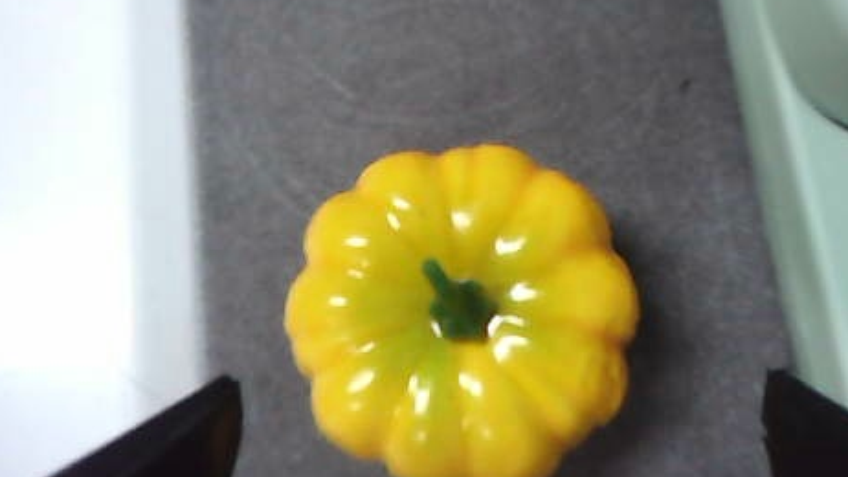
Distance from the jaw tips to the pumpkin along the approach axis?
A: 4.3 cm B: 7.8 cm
A
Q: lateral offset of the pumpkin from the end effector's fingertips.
left by 0.9 cm
